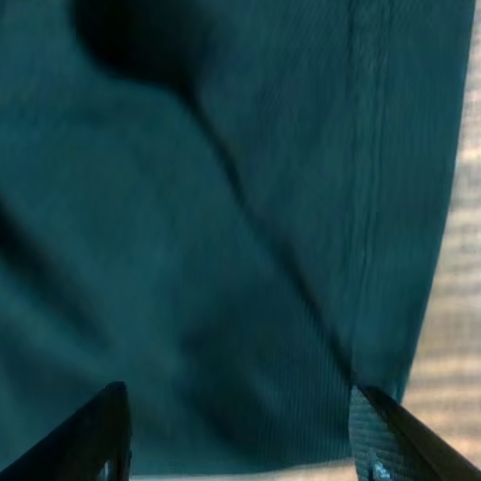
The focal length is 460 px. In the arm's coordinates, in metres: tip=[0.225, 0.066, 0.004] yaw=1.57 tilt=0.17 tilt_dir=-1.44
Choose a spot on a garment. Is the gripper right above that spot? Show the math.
Garment: pixel (129, 168)
Where the gripper would land: (259, 366)
Error right in the picture ≈ -0.026 m
Error up in the picture ≈ 0.046 m
Picture right, in the arm's axes = (cos(yaw), sin(yaw)) = (cos(1.57), sin(1.57)) = (0.001, 1.000)
Picture up, in the arm's axes = (-sin(yaw), cos(yaw)) = (-1.000, 0.001)
Move = error right * picture right + error up * picture up = -0.026 * (0.001, 1.000) + 0.046 * (-1.000, 0.001) = (-0.046, -0.026) m
New position = tip + move = (0.225, 0.066) + (-0.046, -0.026) = (0.179, 0.040) m
Distance to move = sqrt((-0.046)^2 + (-0.026)^2) = 0.053 m
Lined up (within 0.02 m)? 0.053 >= 0.02, so no
